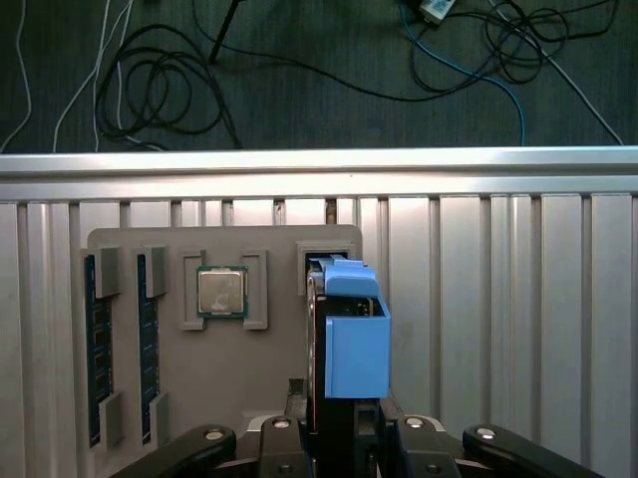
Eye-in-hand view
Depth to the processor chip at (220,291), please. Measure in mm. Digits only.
286
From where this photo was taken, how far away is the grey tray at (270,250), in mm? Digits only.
298
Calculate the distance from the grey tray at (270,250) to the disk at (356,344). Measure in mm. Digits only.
192
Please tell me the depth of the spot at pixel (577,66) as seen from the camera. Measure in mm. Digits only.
1135
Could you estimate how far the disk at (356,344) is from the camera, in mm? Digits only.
113
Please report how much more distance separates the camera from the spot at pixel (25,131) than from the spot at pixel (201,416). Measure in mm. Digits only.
846
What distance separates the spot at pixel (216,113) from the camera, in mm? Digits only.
1134
